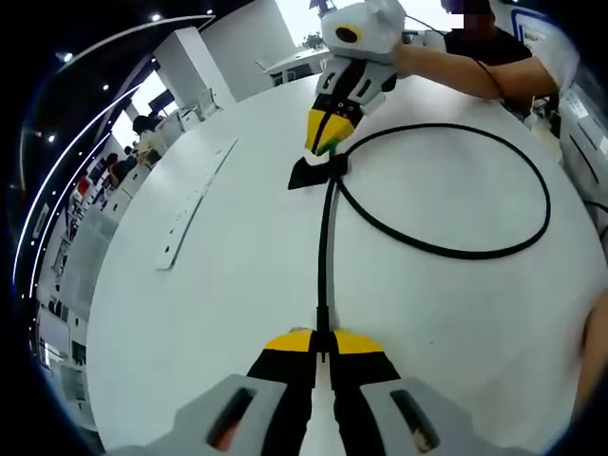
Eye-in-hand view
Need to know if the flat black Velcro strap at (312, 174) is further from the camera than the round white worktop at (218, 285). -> Yes
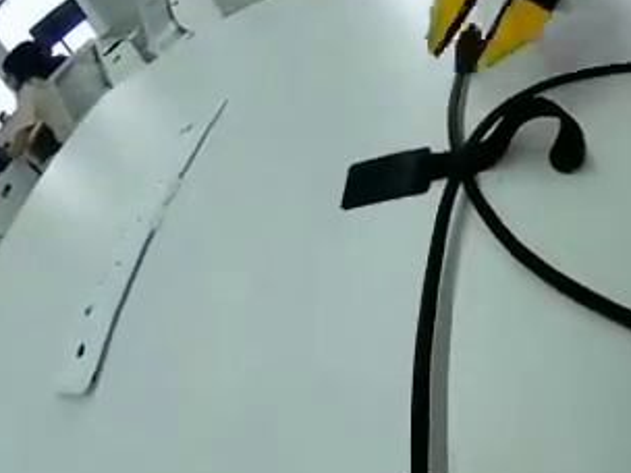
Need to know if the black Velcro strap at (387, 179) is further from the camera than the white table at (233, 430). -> Yes
